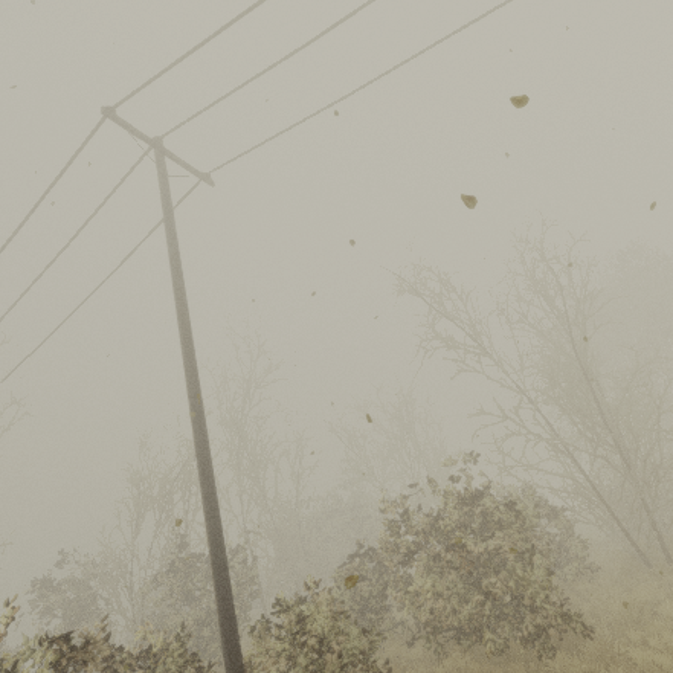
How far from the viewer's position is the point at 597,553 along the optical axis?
619 inches

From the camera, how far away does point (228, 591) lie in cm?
763

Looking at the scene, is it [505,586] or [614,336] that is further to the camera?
[614,336]

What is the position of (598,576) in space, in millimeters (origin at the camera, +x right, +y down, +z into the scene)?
(7127, 6537, 12643)

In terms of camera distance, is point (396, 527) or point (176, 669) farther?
point (396, 527)

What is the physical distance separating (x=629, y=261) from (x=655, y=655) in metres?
29.5

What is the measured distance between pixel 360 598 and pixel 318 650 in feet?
16.4

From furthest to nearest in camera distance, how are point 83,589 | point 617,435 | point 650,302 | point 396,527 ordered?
point 650,302, point 83,589, point 617,435, point 396,527

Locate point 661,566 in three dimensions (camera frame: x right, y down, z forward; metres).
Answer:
(7.74, 5.52, 11.07)

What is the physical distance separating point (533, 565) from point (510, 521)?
4.86ft

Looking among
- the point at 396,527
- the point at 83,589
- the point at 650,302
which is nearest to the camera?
the point at 396,527

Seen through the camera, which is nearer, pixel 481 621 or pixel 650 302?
pixel 481 621

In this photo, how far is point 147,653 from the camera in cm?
785

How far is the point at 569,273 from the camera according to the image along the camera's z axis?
15.6 meters

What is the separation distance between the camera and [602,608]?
995 centimetres

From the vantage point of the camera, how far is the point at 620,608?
29.1 ft

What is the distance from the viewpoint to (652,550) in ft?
45.0

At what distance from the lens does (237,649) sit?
23.9 feet

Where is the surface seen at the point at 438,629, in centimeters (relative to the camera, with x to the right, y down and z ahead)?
(198, 566, 899)

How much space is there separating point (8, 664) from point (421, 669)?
7.09 metres

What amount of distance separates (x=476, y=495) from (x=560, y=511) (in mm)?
4744

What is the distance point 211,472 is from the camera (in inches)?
332

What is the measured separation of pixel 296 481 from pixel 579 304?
52.9ft
